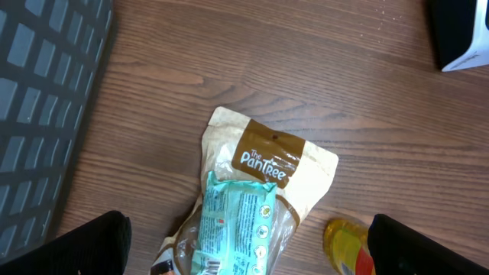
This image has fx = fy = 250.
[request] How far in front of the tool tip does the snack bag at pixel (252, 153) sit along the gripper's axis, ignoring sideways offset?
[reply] 16.4 centimeters
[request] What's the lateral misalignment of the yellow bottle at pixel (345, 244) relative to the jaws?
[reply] 10.4 centimeters right
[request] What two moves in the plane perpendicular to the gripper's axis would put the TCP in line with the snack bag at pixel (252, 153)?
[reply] 0.8 centimeters right / 6.1 centimeters down
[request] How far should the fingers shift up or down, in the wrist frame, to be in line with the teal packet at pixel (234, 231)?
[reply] 11.6 centimeters down
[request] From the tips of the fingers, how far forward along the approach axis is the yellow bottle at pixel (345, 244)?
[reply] 11.0 centimeters
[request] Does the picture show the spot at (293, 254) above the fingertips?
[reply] no
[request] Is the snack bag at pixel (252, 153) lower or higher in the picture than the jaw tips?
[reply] higher
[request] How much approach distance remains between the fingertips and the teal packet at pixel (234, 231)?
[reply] 10.6 centimeters
